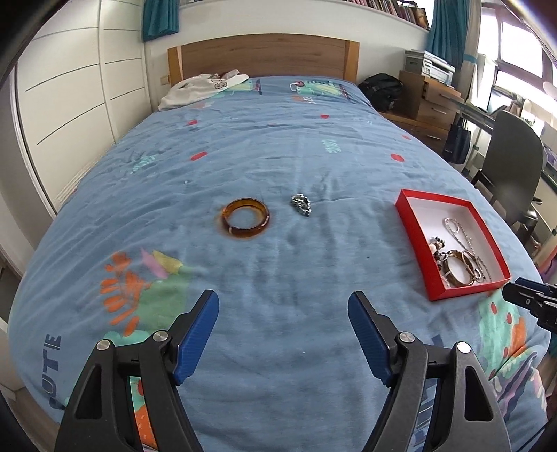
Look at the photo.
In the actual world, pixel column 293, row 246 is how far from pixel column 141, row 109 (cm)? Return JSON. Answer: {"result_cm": 190.5}
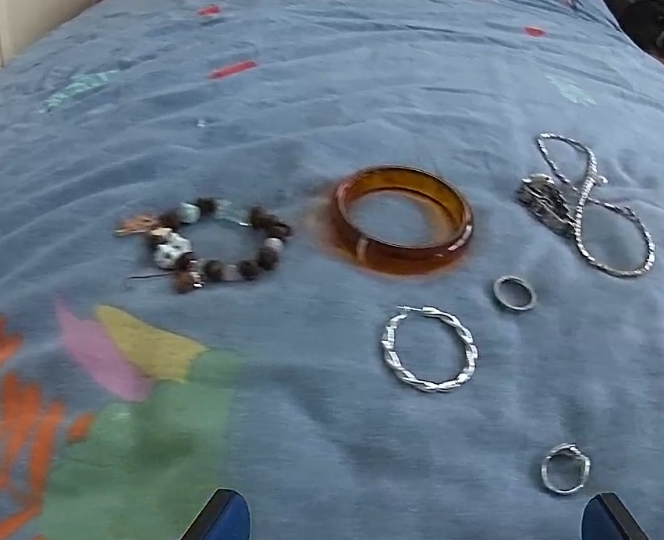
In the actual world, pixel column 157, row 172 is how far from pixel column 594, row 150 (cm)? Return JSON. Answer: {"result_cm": 32.2}
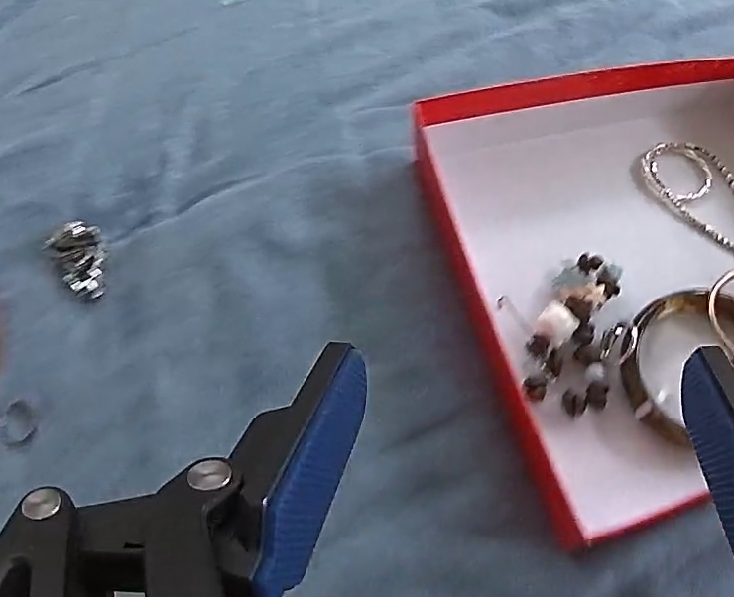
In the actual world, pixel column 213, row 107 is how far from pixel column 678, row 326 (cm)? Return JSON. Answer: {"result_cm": 27.9}
